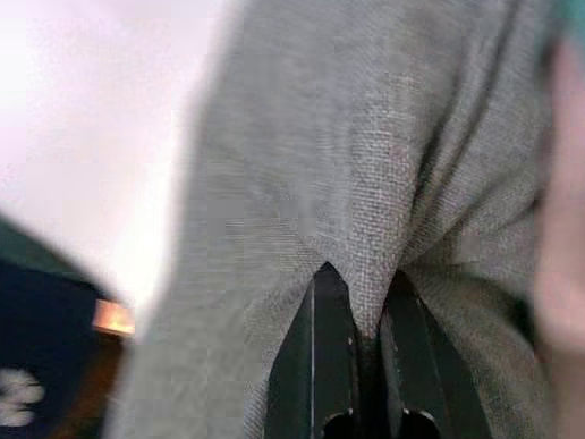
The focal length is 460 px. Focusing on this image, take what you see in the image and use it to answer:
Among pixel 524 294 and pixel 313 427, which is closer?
pixel 313 427

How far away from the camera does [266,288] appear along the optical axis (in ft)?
0.405

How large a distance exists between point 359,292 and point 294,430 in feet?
0.092

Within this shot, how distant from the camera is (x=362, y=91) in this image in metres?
0.091

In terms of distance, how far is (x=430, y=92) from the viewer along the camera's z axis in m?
0.088

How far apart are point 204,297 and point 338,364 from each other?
83 mm

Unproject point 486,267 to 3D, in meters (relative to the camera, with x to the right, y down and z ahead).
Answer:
(0.048, 0.012, 0.110)

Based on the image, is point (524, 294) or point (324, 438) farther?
point (524, 294)

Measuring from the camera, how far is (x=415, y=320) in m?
0.083

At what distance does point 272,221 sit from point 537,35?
80 mm

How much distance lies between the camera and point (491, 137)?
9.4 cm

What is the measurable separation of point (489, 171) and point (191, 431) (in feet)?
0.331

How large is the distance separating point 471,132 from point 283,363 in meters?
0.058

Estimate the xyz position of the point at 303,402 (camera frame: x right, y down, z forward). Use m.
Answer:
(0.002, 0.028, 0.070)

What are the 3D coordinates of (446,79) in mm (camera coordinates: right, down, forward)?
(31, -28, 90)

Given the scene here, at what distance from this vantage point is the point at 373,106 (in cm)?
8.7

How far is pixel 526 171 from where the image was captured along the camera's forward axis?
0.329ft

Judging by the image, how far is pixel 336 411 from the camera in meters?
0.068

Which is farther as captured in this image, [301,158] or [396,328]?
[301,158]

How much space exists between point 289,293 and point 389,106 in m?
0.050

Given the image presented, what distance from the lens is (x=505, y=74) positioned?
9.3 centimetres
